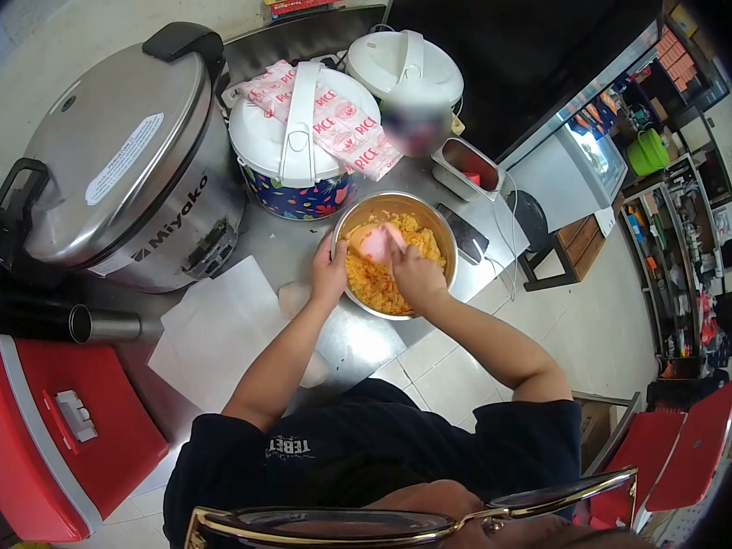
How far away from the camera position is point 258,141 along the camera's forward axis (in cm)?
35.7

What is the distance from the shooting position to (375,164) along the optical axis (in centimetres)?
36.4

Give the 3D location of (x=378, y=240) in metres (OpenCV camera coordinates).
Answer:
(0.023, -0.062, 0.520)

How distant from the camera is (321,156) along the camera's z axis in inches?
14.77

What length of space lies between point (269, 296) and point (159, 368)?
302mm

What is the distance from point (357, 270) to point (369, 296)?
0.064 metres

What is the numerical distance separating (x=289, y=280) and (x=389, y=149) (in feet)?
1.041

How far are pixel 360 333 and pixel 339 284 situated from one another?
16.1 centimetres

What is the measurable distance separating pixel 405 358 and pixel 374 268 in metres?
0.908

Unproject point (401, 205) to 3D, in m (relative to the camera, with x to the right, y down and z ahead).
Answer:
(0.071, -0.138, 0.551)

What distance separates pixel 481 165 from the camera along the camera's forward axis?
2.004ft

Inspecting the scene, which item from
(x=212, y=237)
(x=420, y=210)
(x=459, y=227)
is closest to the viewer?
(x=212, y=237)

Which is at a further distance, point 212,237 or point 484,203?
point 484,203

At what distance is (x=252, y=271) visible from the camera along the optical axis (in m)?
0.537

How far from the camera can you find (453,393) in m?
1.360

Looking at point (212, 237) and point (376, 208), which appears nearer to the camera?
point (212, 237)

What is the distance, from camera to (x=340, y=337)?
21.96 inches

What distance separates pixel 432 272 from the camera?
43.8cm

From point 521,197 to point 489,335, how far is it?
1.020 m

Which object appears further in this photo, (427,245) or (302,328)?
(427,245)

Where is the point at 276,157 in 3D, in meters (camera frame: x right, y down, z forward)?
(-0.125, -0.168, 0.363)

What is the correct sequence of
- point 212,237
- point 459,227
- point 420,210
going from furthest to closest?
point 459,227, point 420,210, point 212,237

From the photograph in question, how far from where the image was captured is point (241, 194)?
1.596ft
